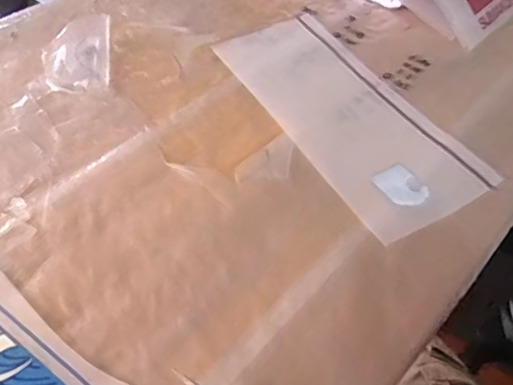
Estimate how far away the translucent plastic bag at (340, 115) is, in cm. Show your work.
Endpoints: (260, 30), (447, 217)
True size ≈ 26.1 cm
Apparent size = √((447 − 260)² + (217 − 30)²) = 264 px
Focal length ≈ 500 px
Depth = focal length × true size ÷ apparent size = 500 × 26.1 ÷ 264 = 49.4 cm
